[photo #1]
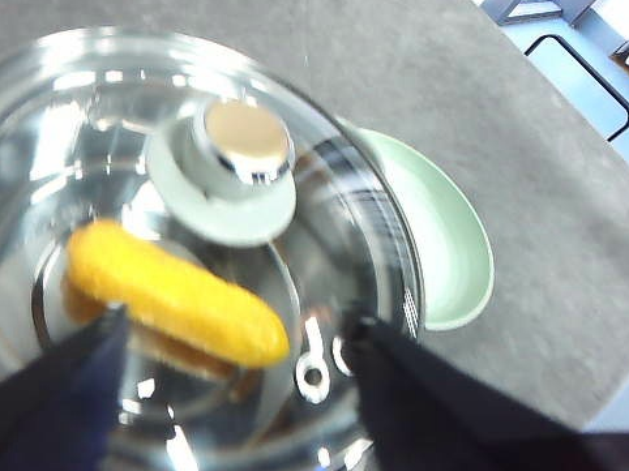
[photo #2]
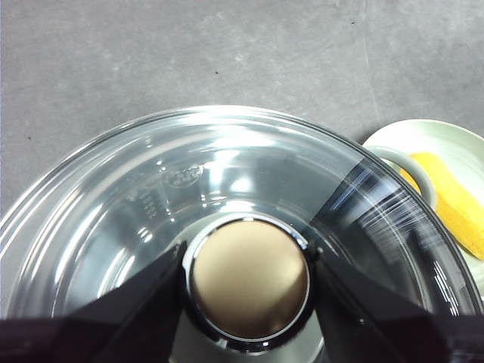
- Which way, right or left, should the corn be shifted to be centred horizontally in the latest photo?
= left
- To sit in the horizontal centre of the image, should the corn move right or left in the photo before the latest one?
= right
